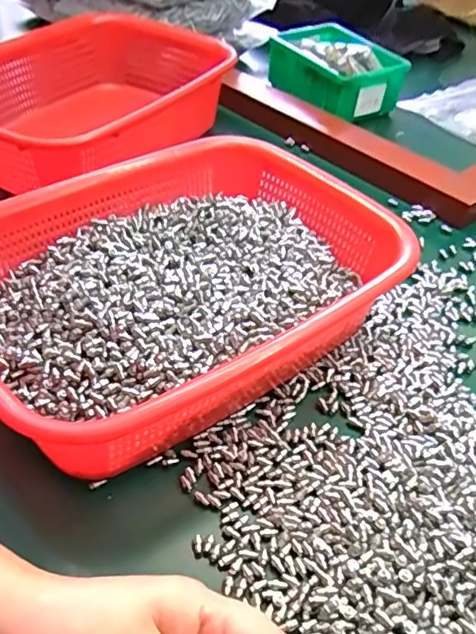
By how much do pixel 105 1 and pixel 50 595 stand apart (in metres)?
0.726

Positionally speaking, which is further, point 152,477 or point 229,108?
point 229,108

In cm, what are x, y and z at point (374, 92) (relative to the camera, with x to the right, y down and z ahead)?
(14.8, -24.3, 66.6)

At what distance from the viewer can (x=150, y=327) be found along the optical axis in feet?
1.080

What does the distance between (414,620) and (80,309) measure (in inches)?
9.82

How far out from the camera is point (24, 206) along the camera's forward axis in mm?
370

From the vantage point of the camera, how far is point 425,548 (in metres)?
0.272

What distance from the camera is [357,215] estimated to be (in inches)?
15.88

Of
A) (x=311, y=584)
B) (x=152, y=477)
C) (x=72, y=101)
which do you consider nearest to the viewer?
(x=311, y=584)

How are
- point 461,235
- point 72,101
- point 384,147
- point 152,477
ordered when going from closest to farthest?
point 152,477
point 461,235
point 384,147
point 72,101

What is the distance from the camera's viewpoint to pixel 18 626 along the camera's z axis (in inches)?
7.04

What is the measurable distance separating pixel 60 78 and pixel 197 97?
0.633 ft

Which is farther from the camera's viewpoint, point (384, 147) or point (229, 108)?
point (229, 108)

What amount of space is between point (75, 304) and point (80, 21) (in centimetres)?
44.0

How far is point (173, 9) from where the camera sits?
0.702 meters

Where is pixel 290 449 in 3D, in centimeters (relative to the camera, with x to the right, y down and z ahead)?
(3.1, 8.1, 32.2)

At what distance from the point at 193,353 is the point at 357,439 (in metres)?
0.113

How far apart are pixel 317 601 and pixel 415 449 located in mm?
118

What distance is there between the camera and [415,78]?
86.0 cm

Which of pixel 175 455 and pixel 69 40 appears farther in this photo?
pixel 69 40

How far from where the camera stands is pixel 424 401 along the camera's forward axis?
359mm

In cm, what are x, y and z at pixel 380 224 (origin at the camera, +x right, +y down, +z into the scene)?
(9.4, -5.9, 38.9)

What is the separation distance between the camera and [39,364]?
12.29 inches
